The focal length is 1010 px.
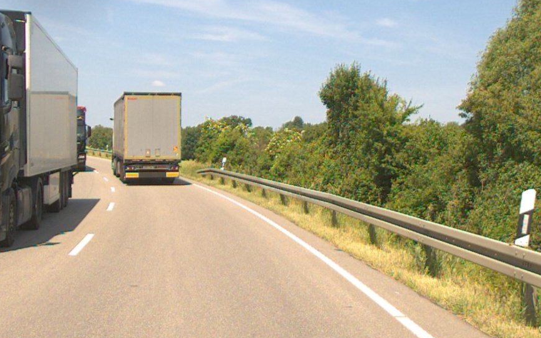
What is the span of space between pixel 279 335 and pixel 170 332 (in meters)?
0.95

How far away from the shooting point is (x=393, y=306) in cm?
1051

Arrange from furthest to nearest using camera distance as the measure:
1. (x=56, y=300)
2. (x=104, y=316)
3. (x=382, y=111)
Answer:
(x=382, y=111) > (x=56, y=300) > (x=104, y=316)

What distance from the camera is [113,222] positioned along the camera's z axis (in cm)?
2256

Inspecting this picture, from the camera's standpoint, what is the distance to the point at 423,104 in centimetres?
3691

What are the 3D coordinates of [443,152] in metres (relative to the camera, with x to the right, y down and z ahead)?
(6.06, -0.55, 35.80)

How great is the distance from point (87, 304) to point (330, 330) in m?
2.74

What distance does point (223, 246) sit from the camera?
56.2 ft

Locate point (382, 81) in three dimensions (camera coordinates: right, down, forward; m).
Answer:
(4.54, -3.42, 41.28)

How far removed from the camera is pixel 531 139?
2521 cm

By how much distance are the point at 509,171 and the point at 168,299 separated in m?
15.0

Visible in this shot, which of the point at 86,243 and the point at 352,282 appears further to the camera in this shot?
the point at 86,243

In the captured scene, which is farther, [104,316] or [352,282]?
[352,282]

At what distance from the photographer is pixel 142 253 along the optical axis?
15.7 meters

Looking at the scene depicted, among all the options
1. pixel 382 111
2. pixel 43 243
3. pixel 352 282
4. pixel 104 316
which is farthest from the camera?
pixel 382 111

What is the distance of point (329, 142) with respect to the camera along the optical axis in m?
43.3

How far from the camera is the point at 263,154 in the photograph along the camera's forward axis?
196ft

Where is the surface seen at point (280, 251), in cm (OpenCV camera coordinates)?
(16, 126, 1619)

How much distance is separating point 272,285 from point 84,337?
382 cm

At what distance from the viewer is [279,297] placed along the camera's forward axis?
11019 millimetres

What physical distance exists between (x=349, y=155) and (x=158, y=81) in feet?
30.6

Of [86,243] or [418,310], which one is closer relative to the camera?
[418,310]

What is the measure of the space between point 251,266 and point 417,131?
2359 centimetres
